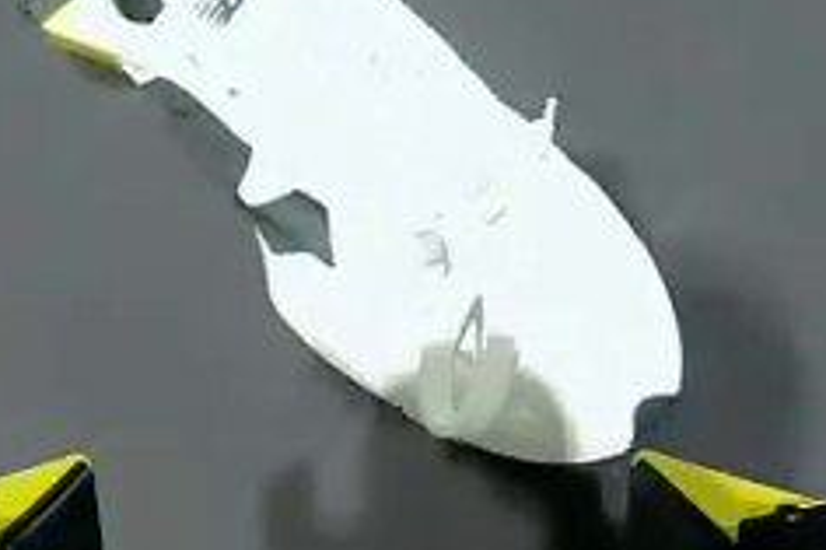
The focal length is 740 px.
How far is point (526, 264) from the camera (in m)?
0.205
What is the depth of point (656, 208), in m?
0.276
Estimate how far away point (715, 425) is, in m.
0.254
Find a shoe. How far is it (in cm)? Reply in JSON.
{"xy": [348, 134], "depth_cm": 21.3}
